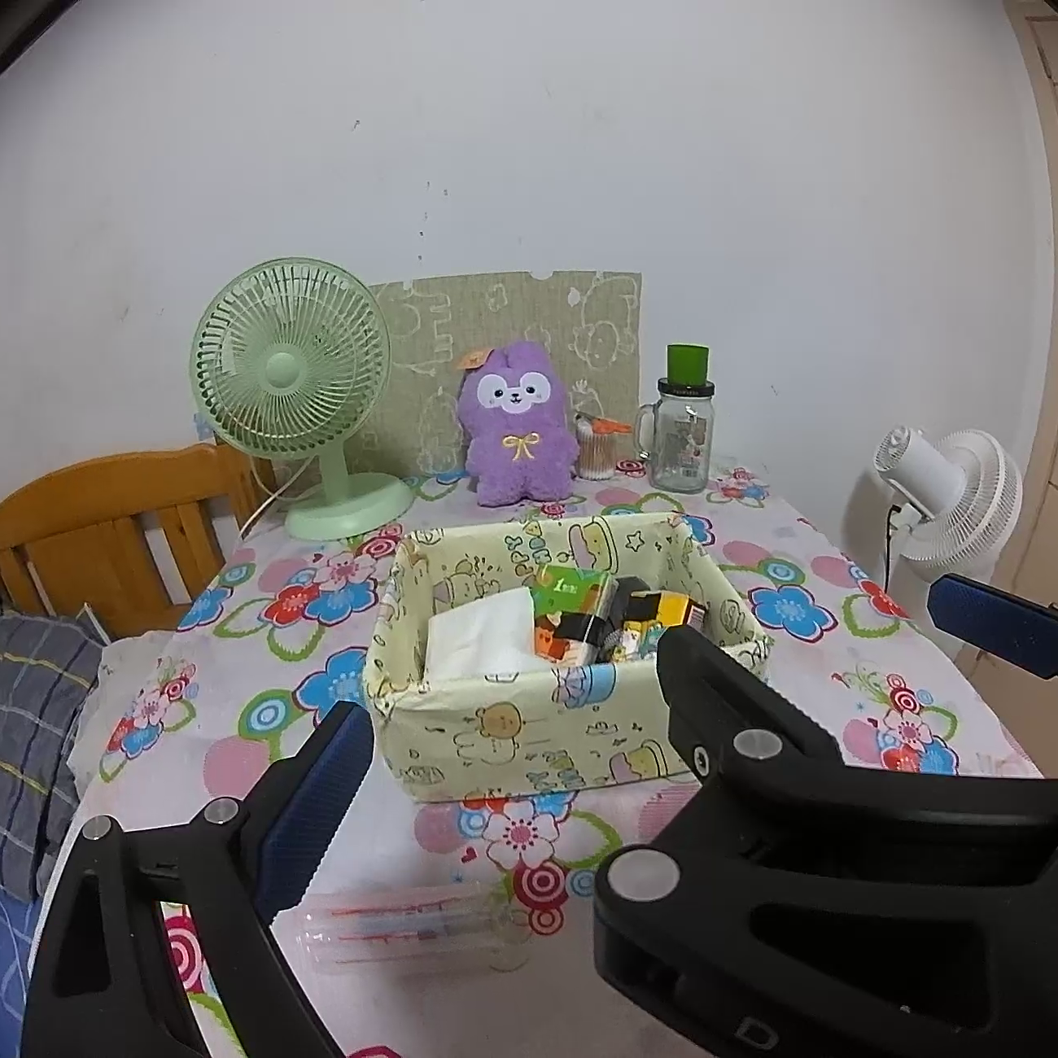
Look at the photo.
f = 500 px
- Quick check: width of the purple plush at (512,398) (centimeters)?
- 12.4 cm
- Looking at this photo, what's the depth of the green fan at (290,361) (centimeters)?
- 39.6 cm
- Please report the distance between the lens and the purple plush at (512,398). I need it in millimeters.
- 585 mm
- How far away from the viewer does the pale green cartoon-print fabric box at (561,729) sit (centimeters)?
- 22.8 cm
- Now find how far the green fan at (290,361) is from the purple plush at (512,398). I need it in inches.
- 10.7 in
